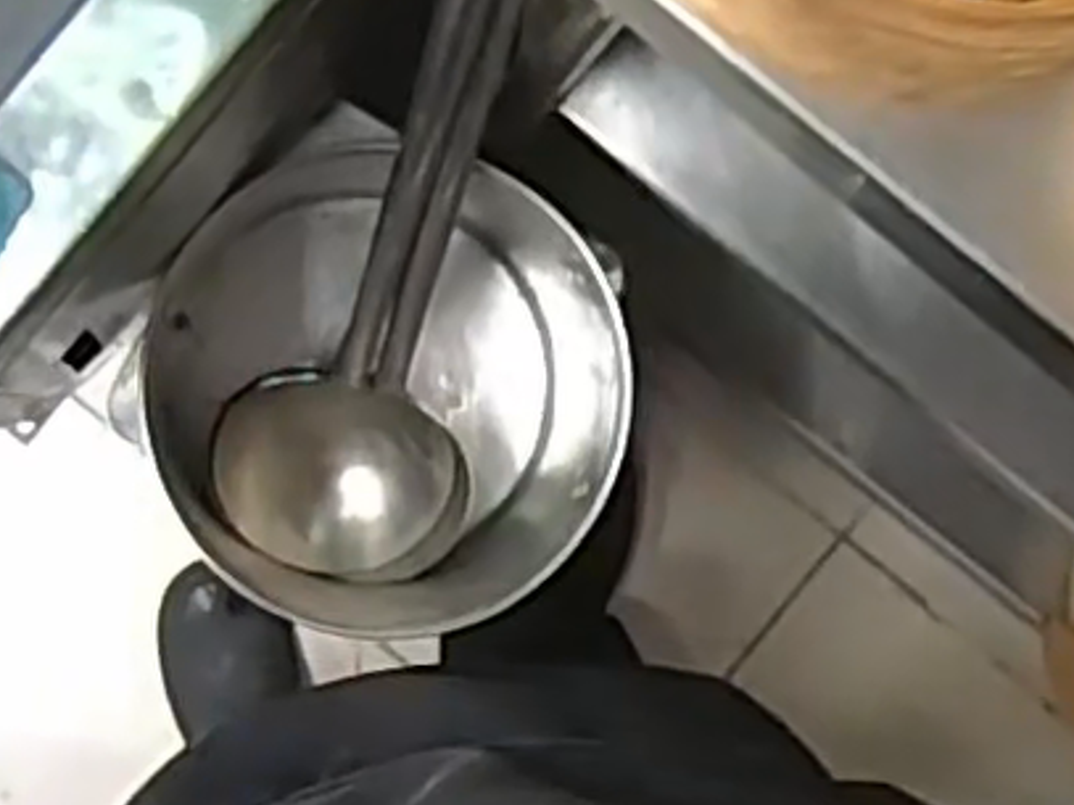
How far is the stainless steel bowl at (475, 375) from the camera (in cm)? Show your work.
Endpoints: (385, 138), (385, 642)
Actual size ~ 27.6 cm
Apparent size = 642 - 138 = 504 px
Focal length ~ 1640 px
Depth = focal length * actual size / apparent size = 1640 * 27.6 / 504 = 89.8 cm
